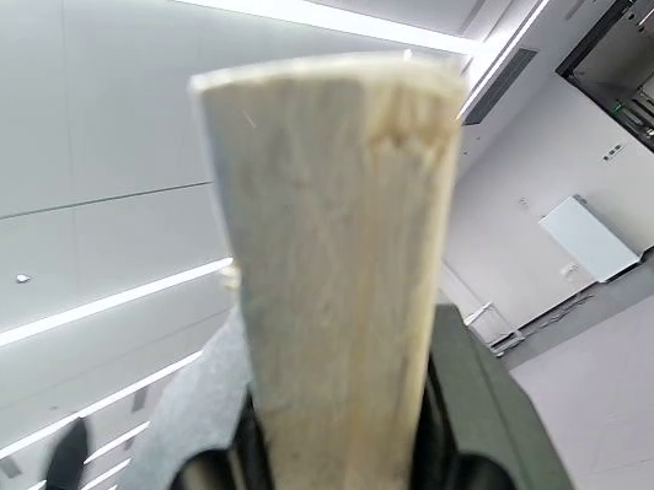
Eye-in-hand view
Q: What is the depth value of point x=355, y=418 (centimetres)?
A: approximately 6.0 centimetres
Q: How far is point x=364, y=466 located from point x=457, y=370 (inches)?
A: approximately 1.0 inches
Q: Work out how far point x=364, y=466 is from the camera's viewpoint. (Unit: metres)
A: approximately 0.065 metres
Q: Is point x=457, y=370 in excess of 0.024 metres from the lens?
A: yep
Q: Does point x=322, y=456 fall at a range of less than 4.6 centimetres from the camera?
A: nope
